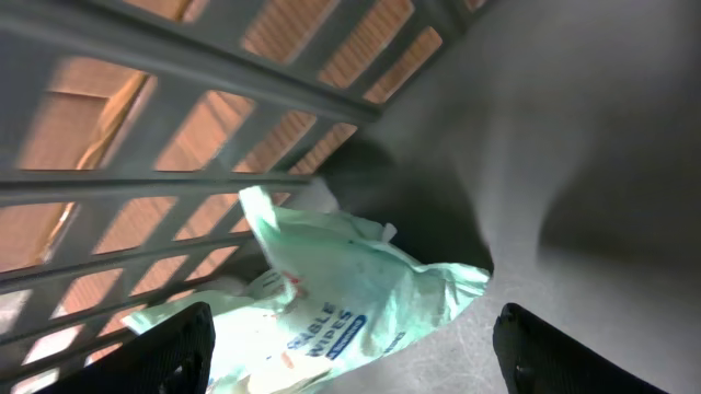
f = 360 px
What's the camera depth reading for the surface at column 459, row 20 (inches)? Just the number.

3.8

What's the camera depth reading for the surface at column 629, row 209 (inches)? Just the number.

4.1

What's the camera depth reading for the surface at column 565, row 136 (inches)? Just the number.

4.2

